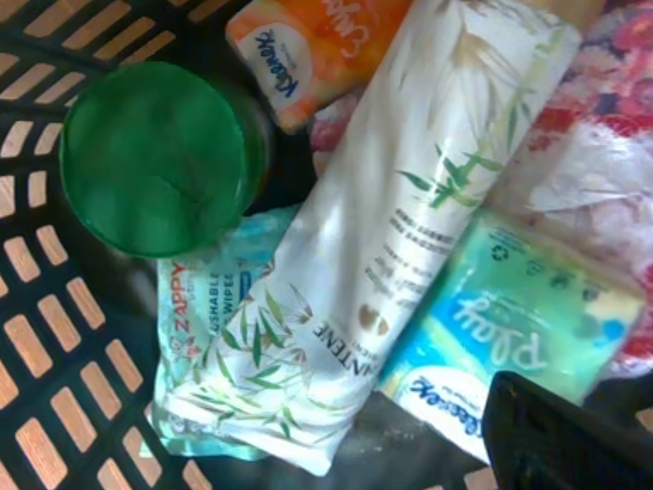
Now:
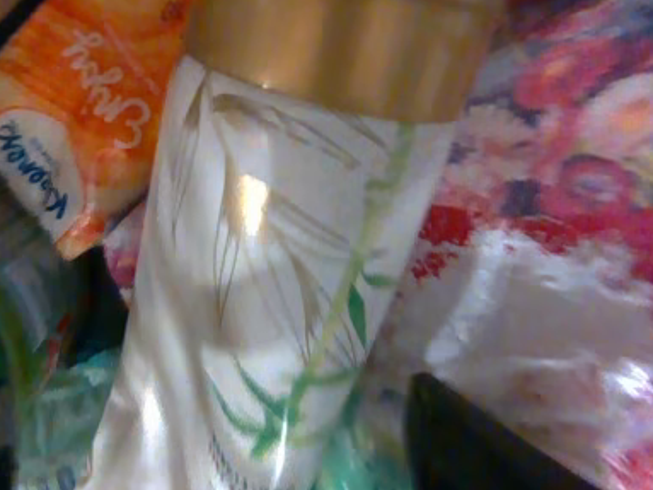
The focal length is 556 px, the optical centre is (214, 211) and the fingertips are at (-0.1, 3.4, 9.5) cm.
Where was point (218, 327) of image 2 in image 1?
[428, 127]
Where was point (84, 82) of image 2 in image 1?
[329, 11]
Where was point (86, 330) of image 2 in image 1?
[265, 193]
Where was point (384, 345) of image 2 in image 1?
[504, 183]
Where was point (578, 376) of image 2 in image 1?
[628, 202]
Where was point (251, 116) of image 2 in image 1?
[483, 3]
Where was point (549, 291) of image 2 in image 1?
[616, 158]
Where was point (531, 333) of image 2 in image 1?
[599, 180]
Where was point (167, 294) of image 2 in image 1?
[379, 127]
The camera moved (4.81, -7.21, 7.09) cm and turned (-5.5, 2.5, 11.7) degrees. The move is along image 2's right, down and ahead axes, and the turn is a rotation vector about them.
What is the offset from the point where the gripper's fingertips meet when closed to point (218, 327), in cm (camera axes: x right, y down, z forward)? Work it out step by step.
Same point in image 1: (428, 127)
Lens distortion: small
With the camera's turn undone = (428, 127) rotated by (5.5, -2.5, -11.7) degrees = (378, 34)
Parallax in y = 34 - 327 = -293 px
Pixels from centre = 34 - 211 = -177 px
Depth = (focal length * move down - pixels from centre * move ahead) / parallax = (556 * (-7.21) - (-177) * 7.09) / (-293) = (-4008.76 - (-1254.93)) / (-293) = -2753.83 / (-293) = 9.4 cm
Right of the camera = (x - centre x) * depth / focal length = (218 - 214) * 9.4 / 556 = 0.1 cm
Down from the camera = (y - centre y) * depth / focal length = (327 - 211) * 9.4 / 556 = 2.0 cm
Offset = (right, down, depth) - fingertips = (0.1, 2.0, 9.4) - (-0.1, 3.4, 9.5) = (0.2, -1.4, -0.1) cm
Would closing now pinch that exact spot? maybe
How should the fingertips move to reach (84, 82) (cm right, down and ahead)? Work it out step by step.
Same point in image 1: (329, 11)
Lens distortion: small
With the camera's turn undone = (329, 11) rotated by (5.5, -2.5, -11.7) degrees = (258, -67)
Parallax in x = 258 - 84 = 174 px
Pixels from centre = 258 - 214 = 44 px
Depth = (focal length * move right - pixels from centre * move ahead) / parallax = (556 * 4.81 - 44 * 7.09) / 174 = (2674.36 - 311.96) / 174 = 2362.4 / 174 = 13.6 cm
Right of the camera = (x - centre x) * depth / focal length = (84 - 214) * 13.6 / 556 = -3.2 cm
Down from the camera = (y - centre y) * depth / focal length = (82 - 211) * 13.6 / 556 = -3.2 cm
Offset = (right, down, depth) - fingertips = (-3.2, -3.2, 13.6) - (-0.1, 3.4, 9.5) = (-3.1, -6.6, 4.1) cm
Would closing now pinch that exact spot? no
